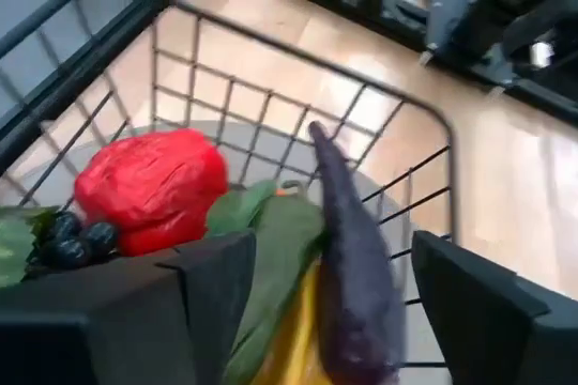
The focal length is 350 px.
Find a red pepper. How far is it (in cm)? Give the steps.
Position in the image: (151, 182)
Edge pixels: (84, 209), (226, 172)
Apparent span = sqrt((226 - 84)^2 + (209 - 172)^2) = 147 px
Real span ≈ 8.2 cm
Depth = focal length * real span / apparent span = 350 * 8.2 / 147 = 19.5 cm
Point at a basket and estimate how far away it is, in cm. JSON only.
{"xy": [32, 138], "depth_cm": 26.2}
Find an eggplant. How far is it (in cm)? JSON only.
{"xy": [360, 306], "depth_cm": 14.8}
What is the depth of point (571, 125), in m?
0.484
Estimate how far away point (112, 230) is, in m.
0.173
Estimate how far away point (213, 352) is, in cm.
7.9
